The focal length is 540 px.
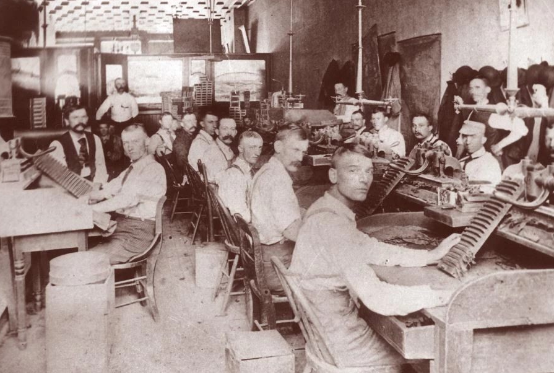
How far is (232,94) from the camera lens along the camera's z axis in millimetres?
7542

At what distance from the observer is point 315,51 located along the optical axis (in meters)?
6.12

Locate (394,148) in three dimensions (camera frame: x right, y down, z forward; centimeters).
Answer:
(92, -30, 424)

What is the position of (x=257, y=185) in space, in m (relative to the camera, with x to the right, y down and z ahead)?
(-0.12, -0.01, 3.40)

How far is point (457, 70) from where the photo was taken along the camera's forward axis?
3.61 meters

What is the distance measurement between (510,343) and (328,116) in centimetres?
416

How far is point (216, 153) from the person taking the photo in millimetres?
5851

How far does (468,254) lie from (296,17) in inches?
189

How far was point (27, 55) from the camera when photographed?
144 inches

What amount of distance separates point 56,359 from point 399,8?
3.63 metres

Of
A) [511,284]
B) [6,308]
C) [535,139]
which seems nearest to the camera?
[511,284]

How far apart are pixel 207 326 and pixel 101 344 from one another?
80 cm

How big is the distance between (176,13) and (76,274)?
535 cm

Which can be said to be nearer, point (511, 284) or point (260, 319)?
point (511, 284)

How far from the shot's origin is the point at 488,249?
228cm

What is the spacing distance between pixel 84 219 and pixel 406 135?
2.51 m

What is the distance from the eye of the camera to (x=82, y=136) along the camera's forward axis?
414cm

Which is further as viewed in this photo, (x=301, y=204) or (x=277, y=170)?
(x=301, y=204)

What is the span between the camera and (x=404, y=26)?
14.7 feet

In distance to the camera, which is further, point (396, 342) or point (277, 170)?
point (277, 170)

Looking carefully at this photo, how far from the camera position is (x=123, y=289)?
423 cm

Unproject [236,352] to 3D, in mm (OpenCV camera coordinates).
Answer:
(-173, 704, 2302)

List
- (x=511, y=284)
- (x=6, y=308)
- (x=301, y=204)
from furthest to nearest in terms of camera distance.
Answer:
(x=301, y=204) > (x=6, y=308) > (x=511, y=284)
